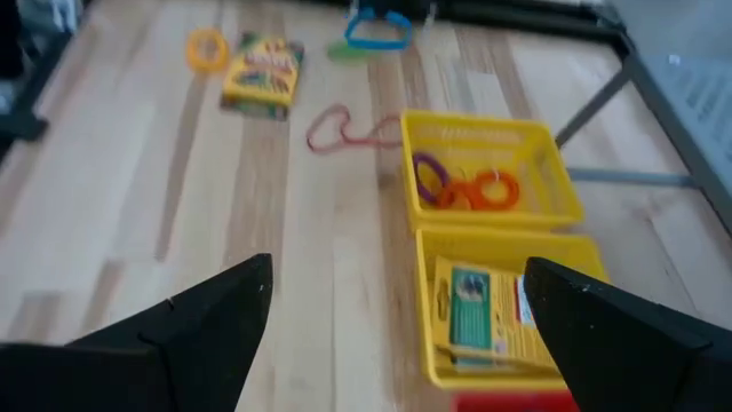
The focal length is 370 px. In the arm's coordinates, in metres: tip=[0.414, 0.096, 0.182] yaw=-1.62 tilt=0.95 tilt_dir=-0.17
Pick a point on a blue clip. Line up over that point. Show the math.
Blue clip: pixel (359, 44)
Going straight down, the gripper lands at: (337, 377)
Gap right in the image ≈ 0.009 m
Gap up in the image ≈ 0.383 m
Image right, in the arm's axes = (cos(yaw), sin(yaw)) = (cos(-1.62), sin(-1.62)) = (-0.049, -0.999)
Image up, in the arm's axes = (-sin(yaw), cos(yaw)) = (0.999, -0.049)
Move = gap right · image right + gap up · image up = 0.009 · (-0.049, -0.999) + 0.383 · (0.999, -0.049) = (0.382, -0.028) m
New position = tip + move = (0.414, 0.096) + (0.382, -0.028) = (0.796, 0.068) m
Distance to move = √(0.382² + (-0.028)²) = 0.383 m
Lined up to begin with (within 0.02 m)? 0.383 ≥ 0.02, so no
